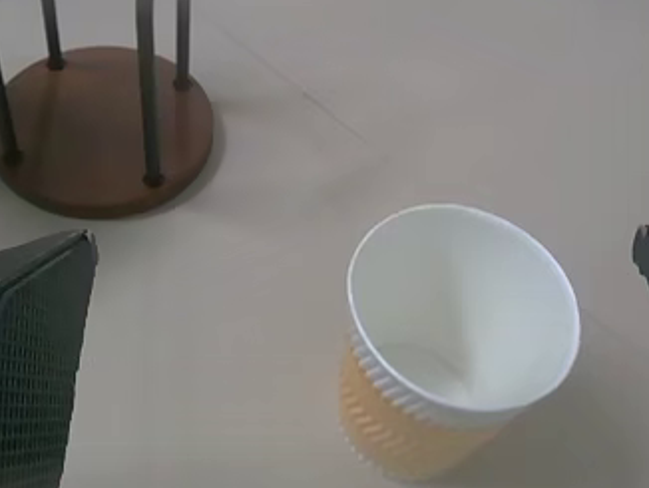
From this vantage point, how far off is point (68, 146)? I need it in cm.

roughly 34.9 cm

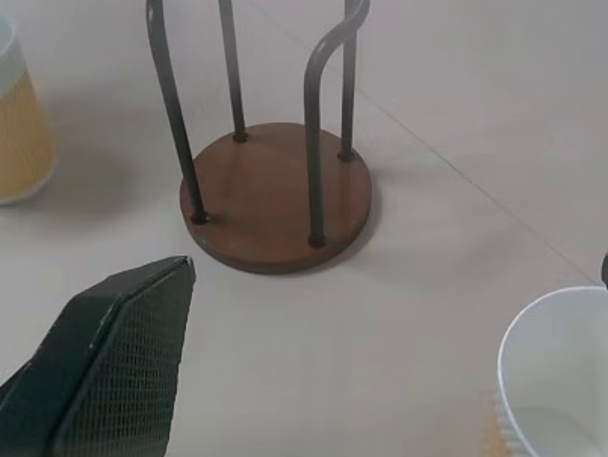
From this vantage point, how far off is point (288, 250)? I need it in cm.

roughly 30.3 cm

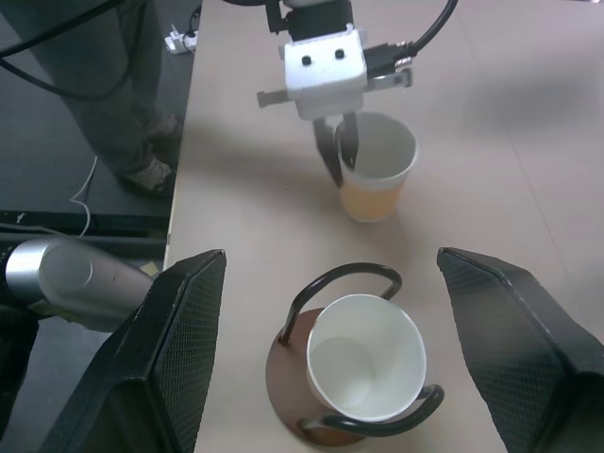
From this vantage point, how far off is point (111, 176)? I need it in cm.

roughly 116.9 cm

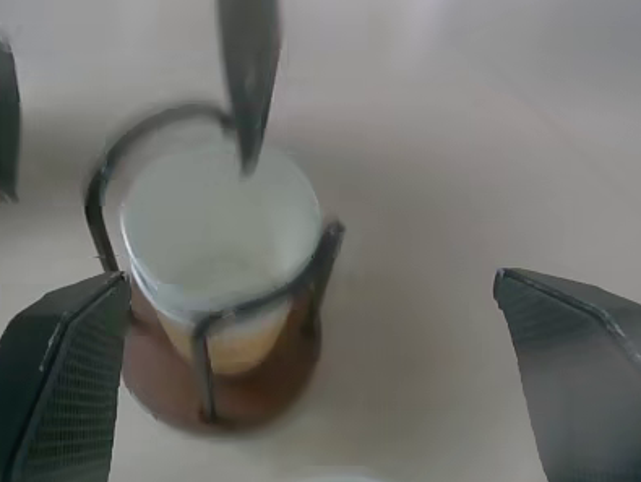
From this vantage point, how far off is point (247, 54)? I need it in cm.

roughly 18.0 cm

